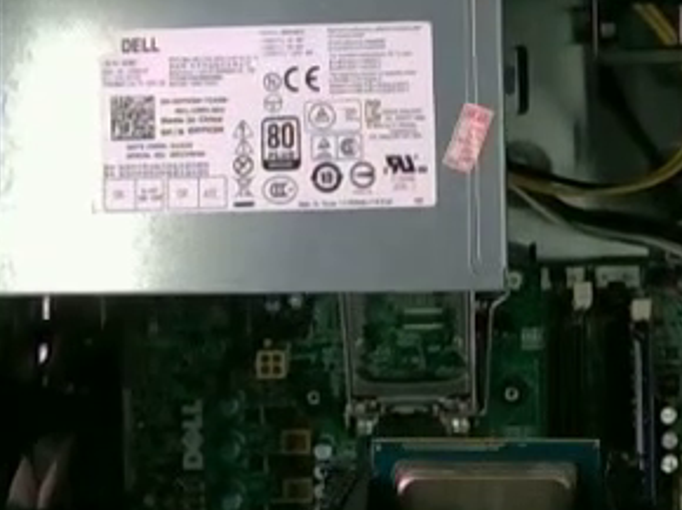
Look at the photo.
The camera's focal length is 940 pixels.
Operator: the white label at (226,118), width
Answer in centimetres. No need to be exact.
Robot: That'd be about 4 centimetres.
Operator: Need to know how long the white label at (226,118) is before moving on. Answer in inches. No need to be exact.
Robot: around 3 inches
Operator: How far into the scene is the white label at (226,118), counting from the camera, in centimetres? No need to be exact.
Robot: Roughly 21 centimetres.
